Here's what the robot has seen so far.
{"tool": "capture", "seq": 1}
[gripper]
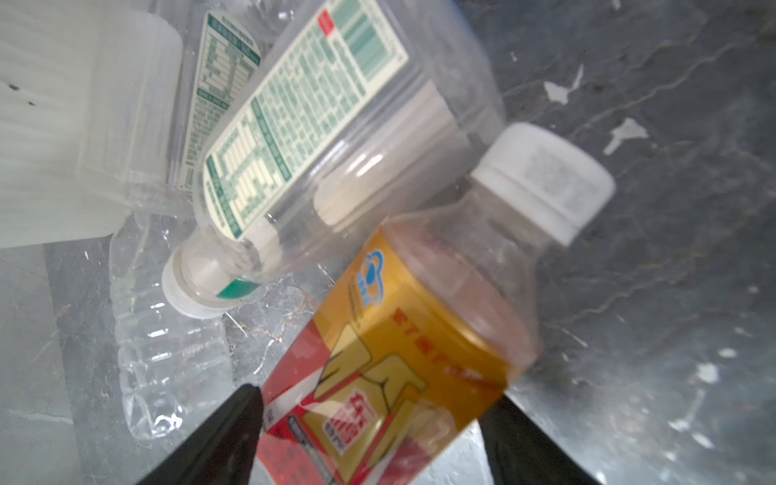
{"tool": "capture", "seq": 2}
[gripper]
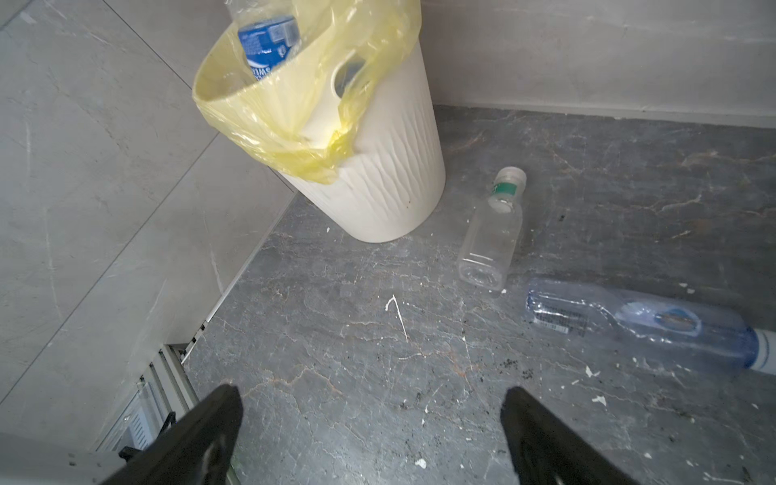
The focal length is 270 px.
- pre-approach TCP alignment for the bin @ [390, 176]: right: 2.8 cm, then up: 0.3 cm
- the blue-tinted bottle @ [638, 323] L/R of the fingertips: right
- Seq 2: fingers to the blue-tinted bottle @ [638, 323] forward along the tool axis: 15.2 cm
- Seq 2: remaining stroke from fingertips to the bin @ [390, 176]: 28.2 cm
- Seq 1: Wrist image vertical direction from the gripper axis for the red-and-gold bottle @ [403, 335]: up
